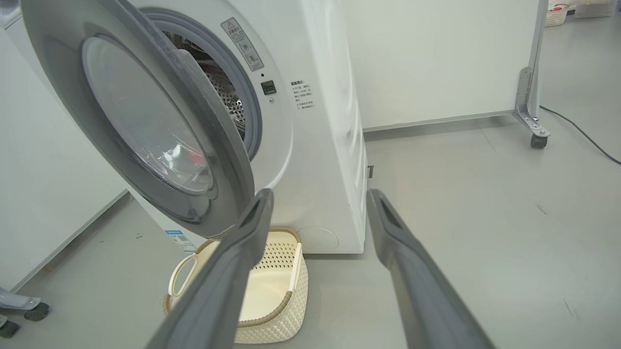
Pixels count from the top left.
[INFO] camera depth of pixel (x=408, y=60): 755 mm.
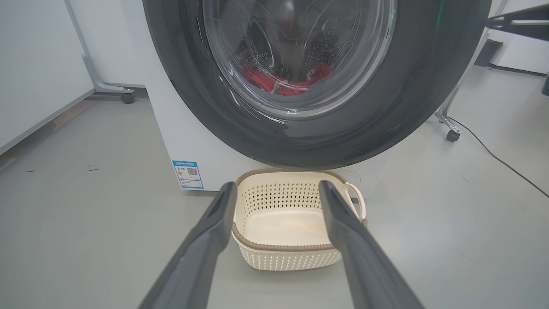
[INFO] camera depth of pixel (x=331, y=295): 406 mm.
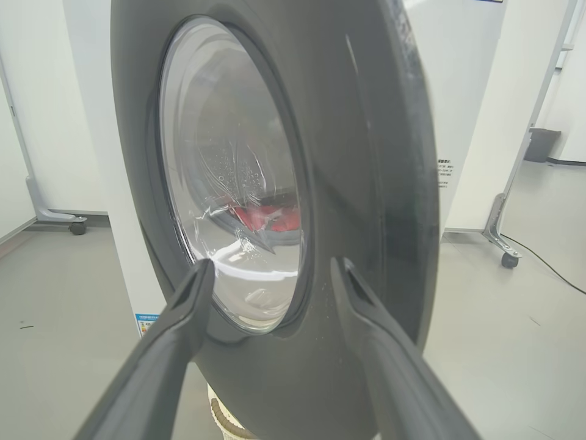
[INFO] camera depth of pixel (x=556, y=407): 572 mm.
